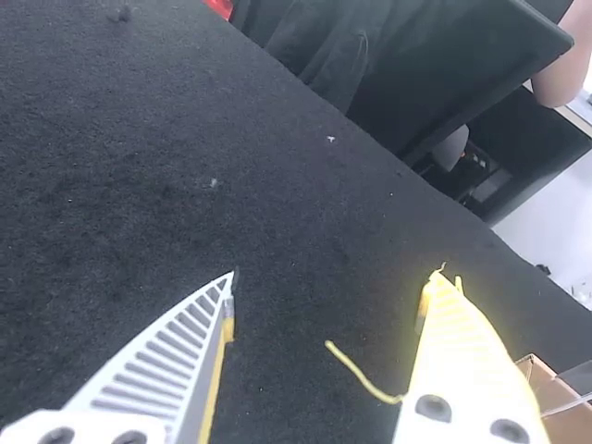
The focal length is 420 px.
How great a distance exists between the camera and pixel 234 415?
0.607 feet

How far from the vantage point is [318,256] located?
0.904ft

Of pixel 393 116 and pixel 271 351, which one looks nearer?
pixel 271 351

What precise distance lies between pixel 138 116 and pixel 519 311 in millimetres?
330

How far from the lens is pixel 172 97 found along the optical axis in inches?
12.29

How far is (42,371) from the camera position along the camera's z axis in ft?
0.530

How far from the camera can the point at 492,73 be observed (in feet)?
1.861

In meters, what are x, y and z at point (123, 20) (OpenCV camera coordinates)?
(-0.134, -0.161, 0.348)

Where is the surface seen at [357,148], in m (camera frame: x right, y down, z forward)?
(0.068, -0.064, 0.395)

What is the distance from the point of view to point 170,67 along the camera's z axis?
337 millimetres

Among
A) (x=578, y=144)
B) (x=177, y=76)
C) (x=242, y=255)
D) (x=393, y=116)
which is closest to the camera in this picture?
(x=242, y=255)

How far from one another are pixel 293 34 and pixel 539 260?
57.25 inches

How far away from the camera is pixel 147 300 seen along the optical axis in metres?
0.200

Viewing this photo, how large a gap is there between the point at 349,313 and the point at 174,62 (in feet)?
0.793

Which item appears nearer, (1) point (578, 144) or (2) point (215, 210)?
(2) point (215, 210)

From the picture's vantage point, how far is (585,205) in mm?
1488

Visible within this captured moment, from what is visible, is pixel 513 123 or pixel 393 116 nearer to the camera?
pixel 393 116

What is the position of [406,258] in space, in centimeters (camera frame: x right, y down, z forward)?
(9.2, 3.2, 32.1)

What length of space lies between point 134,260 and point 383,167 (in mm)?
257

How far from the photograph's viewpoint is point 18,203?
202 mm

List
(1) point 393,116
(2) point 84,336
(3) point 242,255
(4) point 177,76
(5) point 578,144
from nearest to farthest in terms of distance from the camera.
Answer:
1. (2) point 84,336
2. (3) point 242,255
3. (4) point 177,76
4. (1) point 393,116
5. (5) point 578,144

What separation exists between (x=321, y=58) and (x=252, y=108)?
0.302m

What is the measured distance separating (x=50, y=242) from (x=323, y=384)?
150 millimetres
